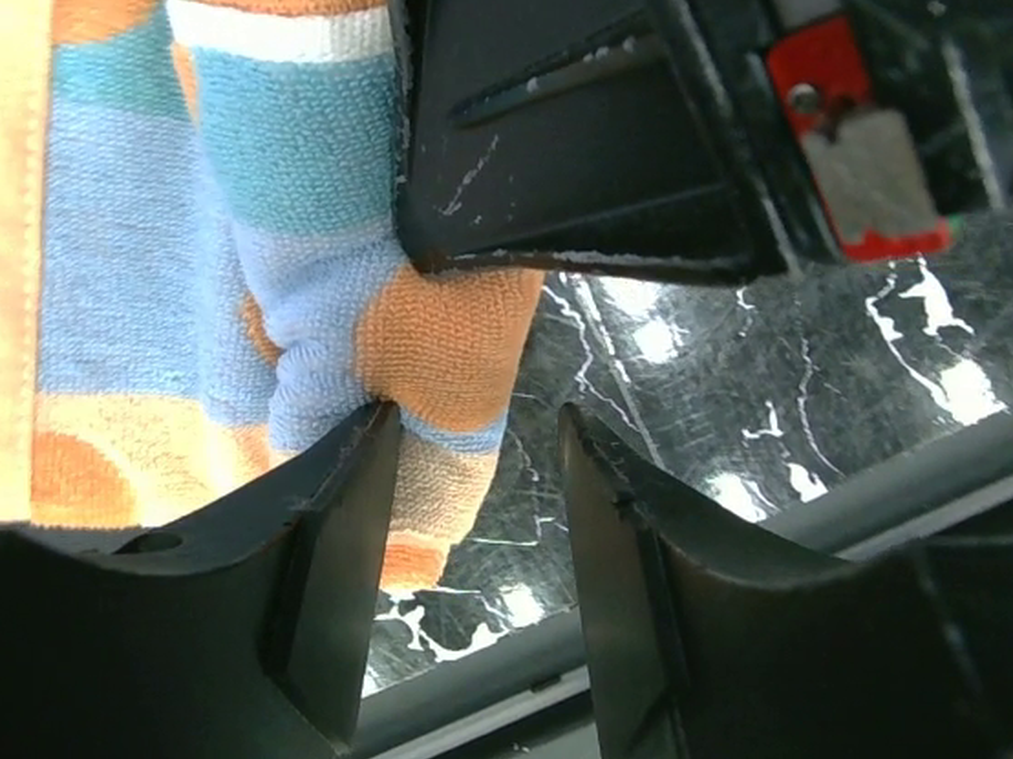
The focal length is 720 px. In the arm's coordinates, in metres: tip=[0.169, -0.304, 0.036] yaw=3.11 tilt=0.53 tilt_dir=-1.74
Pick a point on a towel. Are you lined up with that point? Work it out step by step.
Towel: at (158, 284)
Going straight down, the gripper lands at: (474, 424)
Gap right in the image ≈ -0.064 m
Gap up in the image ≈ 0.028 m
Image right, in the arm's axes = (cos(yaw), sin(yaw)) = (cos(3.11), sin(3.11)) = (-1.000, 0.032)
Image up, in the arm's axes = (-sin(yaw), cos(yaw)) = (-0.032, -1.000)
Move = gap right · image right + gap up · image up = -0.064 · (-1.000, 0.032) + 0.028 · (-0.032, -1.000) = (0.063, -0.030) m
New position = tip + move = (0.169, -0.304) + (0.063, -0.030) = (0.232, -0.334) m
Distance to move = √(0.063² + (-0.030)²) = 0.070 m
Lined up (within 0.02 m)? 0.070 ≥ 0.02, so no
